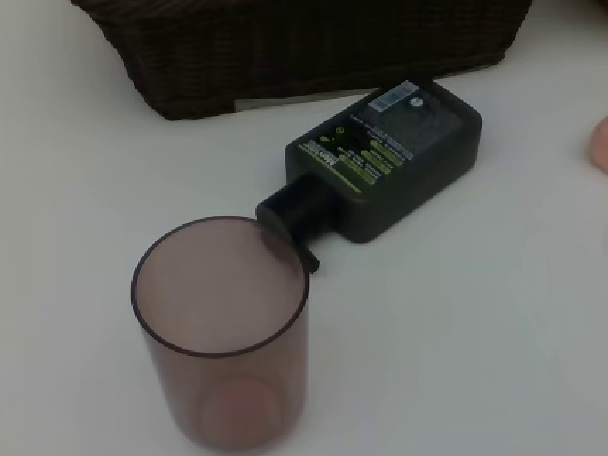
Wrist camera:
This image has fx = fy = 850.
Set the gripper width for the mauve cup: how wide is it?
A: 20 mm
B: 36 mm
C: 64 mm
C
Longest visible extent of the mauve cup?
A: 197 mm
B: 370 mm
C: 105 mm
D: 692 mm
C
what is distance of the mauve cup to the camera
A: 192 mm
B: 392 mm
B
